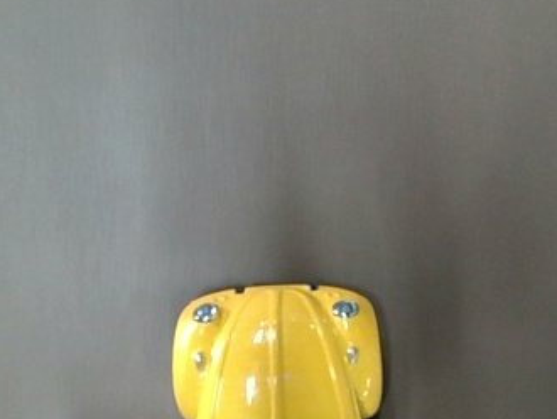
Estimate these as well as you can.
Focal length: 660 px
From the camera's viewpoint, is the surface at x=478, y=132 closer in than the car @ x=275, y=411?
No.
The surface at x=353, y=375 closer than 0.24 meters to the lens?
Yes.
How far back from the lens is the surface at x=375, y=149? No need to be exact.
0.16 meters.
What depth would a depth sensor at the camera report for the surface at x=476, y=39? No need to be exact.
0.16 meters.
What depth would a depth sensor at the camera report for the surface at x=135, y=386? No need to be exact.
0.16 meters.
